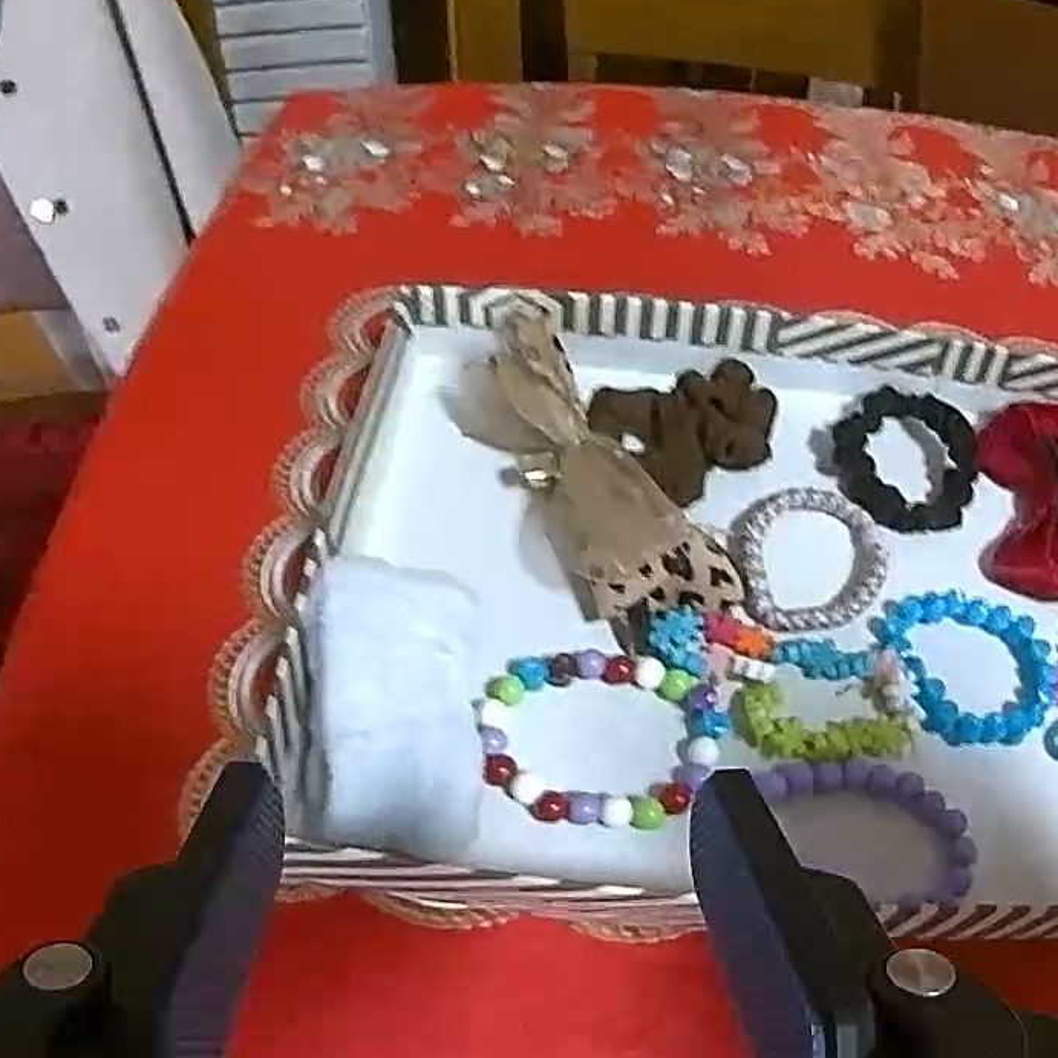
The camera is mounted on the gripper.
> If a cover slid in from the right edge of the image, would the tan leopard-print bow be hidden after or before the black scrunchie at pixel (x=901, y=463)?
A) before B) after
B
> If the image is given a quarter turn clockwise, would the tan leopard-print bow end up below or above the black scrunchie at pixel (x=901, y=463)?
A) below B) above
B
